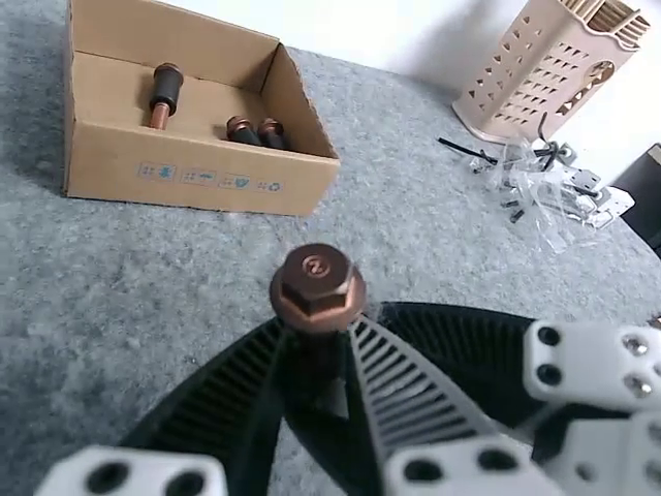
Taking depth into account, pixel (8, 100) and pixel (97, 417) are 203 mm apart.
The direct distance between pixel (82, 250) and pixel (358, 195) works out to 207 mm.
The range from the camera to pixel (117, 257) is 239 mm.
The distance between the camera and pixel (8, 100) comes out to 275 mm.
The camera is separated from pixel (358, 195) by 372 mm.
